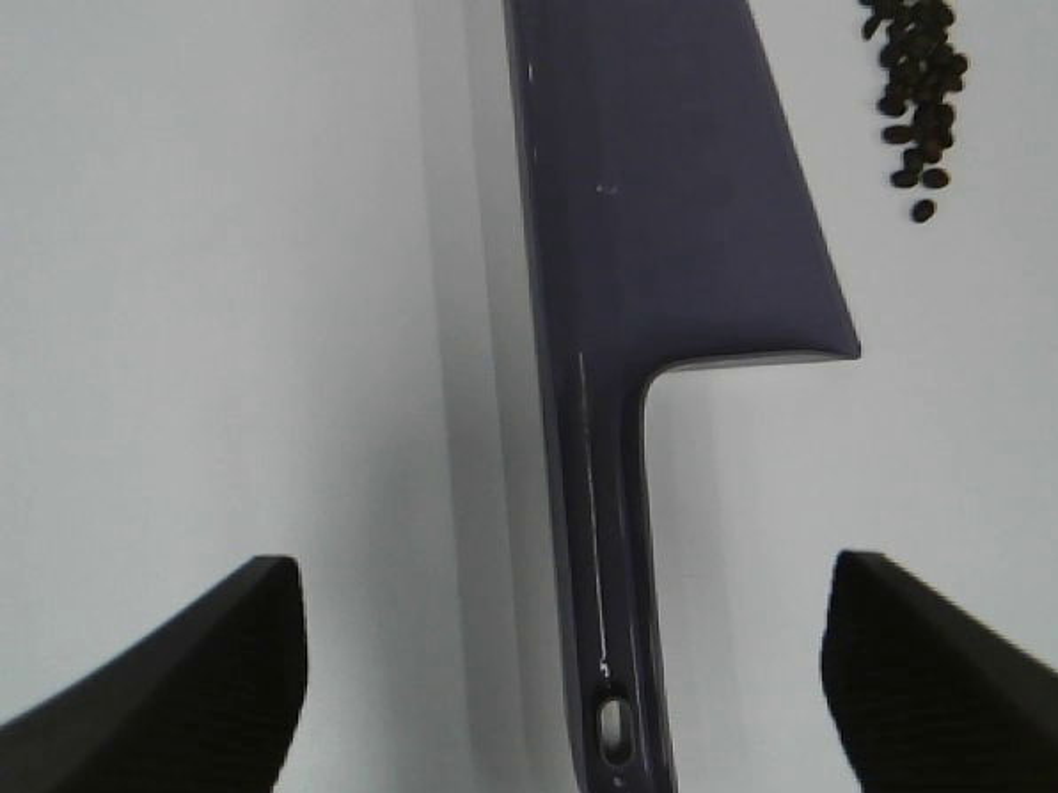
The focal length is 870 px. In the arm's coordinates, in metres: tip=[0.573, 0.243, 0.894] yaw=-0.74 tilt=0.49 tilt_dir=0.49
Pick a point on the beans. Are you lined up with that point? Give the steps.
Beans: at (918, 91)
Going straight down, the gripper lands at: (463, 533)
Offset right in the picture: about 0.170 m
Offset up in the picture: about 0.166 m
Picture right, in the arm's axes = (cos(yaw), sin(yaw)) = (cos(-0.74), sin(-0.74)) = (0.738, -0.674)
Picture up, in the arm's axes = (-sin(yaw), cos(yaw)) = (0.674, 0.738)
Move = offset right * picture right + offset up * picture up = 0.170 * (0.738, -0.674) + 0.166 * (0.674, 0.738) = (0.237, 0.008) m
Goal = tip + move = (0.573, 0.243) + (0.237, 0.008) = (0.810, 0.251) m
Distance to move = sqrt(0.237^2 + 0.008^2) = 0.237 m
Lined up (within 0.02 m)? 0.237 >= 0.02, so no
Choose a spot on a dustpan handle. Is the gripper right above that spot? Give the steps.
Dustpan handle: at (613, 588)
Going straight down, the gripper lands at: (463, 533)
Offset right in the picture: about 0.048 m
Offset up in the picture: about -0.017 m
Picture right, in the arm's axes = (cos(yaw), sin(yaw)) = (cos(-0.74), sin(-0.74)) = (0.738, -0.674)
Picture up, in the arm's axes = (-sin(yaw), cos(yaw)) = (0.674, 0.738)
Move = offset right * picture right + offset up * picture up = 0.048 * (0.738, -0.674) + (-0.017) * (0.674, 0.738) = (0.024, -0.045) m
Goal = tip + move = (0.573, 0.243) + (0.024, -0.045) = (0.597, 0.198) m
Distance to move = sqrt(0.024^2 + (-0.045)^2) = 0.051 m
Lined up (within 0.02 m)? 0.051 >= 0.02, so no
